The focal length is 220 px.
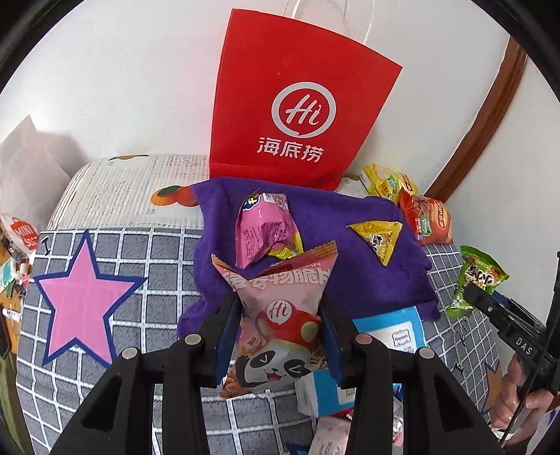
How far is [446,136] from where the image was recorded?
17.73 inches

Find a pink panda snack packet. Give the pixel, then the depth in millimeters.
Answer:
(279,322), 98 millimeters

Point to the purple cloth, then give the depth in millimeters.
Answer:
(331,215), 357 millimeters

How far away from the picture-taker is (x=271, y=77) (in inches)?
8.26

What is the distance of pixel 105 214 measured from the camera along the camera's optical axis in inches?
9.72

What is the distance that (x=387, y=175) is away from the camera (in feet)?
1.396

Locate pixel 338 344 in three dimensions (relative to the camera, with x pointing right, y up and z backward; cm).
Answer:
(2.2, -4.4, -7.2)

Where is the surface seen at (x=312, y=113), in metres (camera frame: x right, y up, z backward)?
(0.042, 0.149, -0.255)

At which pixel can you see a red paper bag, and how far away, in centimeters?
(299, 102), 24.0 centimeters

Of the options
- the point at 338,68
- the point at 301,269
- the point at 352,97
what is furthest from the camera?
the point at 352,97

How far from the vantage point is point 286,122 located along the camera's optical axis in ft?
0.867

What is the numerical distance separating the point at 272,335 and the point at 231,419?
0.147 m

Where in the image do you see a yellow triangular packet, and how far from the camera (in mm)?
(379,239), 314 mm

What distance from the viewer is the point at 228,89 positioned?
0.703ft

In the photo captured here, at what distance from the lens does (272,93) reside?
227 mm

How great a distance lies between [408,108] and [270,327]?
20.54 inches

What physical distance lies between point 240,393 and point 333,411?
99mm

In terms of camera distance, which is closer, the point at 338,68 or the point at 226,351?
the point at 226,351

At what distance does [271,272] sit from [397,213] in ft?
1.113

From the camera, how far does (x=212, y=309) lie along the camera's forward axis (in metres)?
0.180

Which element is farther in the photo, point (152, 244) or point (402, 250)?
point (402, 250)
